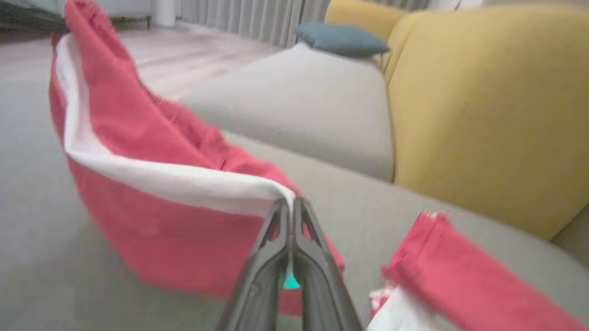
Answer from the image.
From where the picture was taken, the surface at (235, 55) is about 2.68 meters away.
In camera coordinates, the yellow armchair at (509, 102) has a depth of 0.44 meters.
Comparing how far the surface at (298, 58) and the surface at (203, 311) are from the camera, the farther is the surface at (298, 58).
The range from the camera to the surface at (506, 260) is 0.35 meters.
